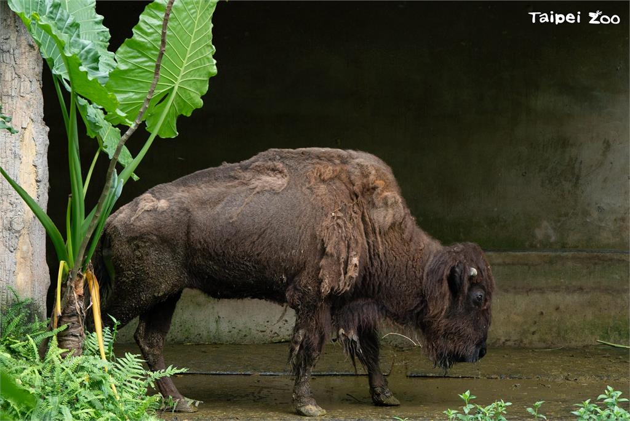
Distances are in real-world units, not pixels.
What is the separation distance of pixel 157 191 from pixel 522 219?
230 inches

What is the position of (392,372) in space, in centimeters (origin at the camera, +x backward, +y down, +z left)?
(-1398, 137, -65)

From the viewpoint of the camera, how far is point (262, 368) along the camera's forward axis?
14.0m

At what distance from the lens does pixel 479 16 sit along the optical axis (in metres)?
15.9

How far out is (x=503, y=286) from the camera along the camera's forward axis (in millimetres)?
15969

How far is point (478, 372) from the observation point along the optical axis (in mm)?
13875

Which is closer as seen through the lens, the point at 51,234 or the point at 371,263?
the point at 51,234

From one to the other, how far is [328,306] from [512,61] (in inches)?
227

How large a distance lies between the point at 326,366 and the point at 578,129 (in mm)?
3755

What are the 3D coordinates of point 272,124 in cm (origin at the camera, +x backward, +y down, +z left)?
(-1611, -84, 42)

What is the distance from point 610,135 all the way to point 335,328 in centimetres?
592

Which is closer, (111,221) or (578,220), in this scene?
(111,221)

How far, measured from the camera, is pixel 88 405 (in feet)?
23.6

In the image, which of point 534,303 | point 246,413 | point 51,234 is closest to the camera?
point 51,234

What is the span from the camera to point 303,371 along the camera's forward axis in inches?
428

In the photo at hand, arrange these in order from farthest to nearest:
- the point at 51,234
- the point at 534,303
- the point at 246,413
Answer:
the point at 534,303, the point at 246,413, the point at 51,234

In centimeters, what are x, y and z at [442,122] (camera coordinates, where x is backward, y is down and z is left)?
(-1612, -86, -124)

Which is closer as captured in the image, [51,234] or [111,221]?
[51,234]

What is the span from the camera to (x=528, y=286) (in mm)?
15969

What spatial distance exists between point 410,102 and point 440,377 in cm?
352

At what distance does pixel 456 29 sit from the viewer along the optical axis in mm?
15961

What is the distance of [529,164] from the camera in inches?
636

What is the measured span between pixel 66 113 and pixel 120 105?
0.97 meters
